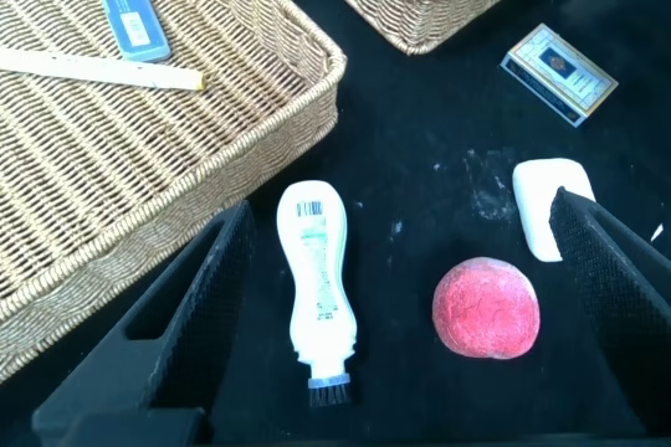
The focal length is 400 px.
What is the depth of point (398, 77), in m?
0.374
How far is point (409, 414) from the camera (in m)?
0.271
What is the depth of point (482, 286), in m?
0.245
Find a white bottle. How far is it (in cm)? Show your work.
Pixel: (312, 219)
Edges: (308, 181), (329, 404)
Apparent span = sqrt((329 - 308)^2 + (404 - 181)^2) = 224 px
True span ≈ 14.6 cm
Depth = focal length * true span / apparent span = 400 * 14.6 / 224 = 26.1 cm
